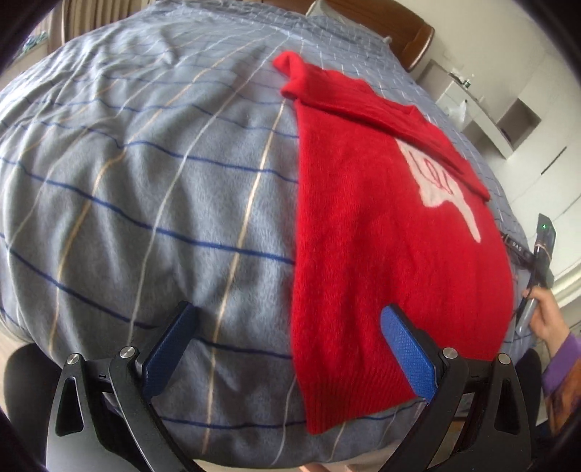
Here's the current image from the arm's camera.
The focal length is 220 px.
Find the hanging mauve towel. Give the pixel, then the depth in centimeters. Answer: I don't see the hanging mauve towel anywhere in the frame.
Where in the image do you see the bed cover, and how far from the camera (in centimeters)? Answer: 153,189, 10.3 cm
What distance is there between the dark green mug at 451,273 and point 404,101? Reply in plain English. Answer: I don't see a dark green mug.
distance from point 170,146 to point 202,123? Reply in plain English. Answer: Around 3.3 cm.
